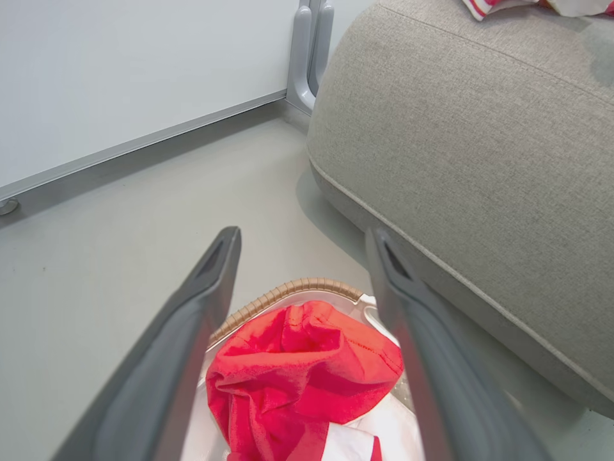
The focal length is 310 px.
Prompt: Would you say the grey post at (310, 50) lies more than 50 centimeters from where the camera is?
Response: Yes.

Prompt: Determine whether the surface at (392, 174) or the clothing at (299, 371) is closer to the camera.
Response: The clothing at (299, 371).

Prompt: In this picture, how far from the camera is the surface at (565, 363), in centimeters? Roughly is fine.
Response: 33 centimeters.

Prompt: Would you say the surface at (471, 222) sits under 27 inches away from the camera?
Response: Yes.

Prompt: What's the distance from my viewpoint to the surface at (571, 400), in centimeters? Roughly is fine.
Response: 42 centimeters.

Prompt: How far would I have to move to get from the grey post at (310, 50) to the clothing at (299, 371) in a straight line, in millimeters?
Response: 632 millimeters.

